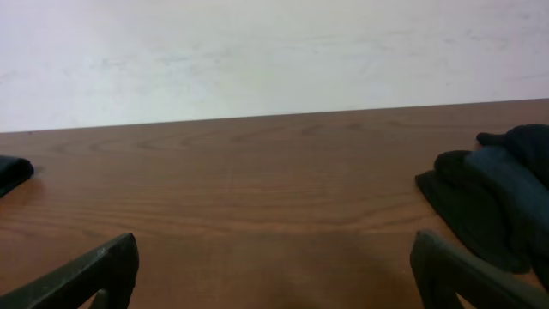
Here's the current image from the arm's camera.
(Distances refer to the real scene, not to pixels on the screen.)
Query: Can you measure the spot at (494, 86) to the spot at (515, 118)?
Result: Straight line: 8.6 cm.
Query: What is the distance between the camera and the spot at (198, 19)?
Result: It's about 51.3 cm away.
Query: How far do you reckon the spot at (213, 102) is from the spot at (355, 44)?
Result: About 30.7 cm, straight-line.
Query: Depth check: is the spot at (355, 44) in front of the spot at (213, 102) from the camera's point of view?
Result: yep
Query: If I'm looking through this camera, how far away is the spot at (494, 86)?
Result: The camera is 52.7 cm from the spot at (494, 86).
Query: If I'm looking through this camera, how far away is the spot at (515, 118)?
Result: I'd say 47.6 cm.
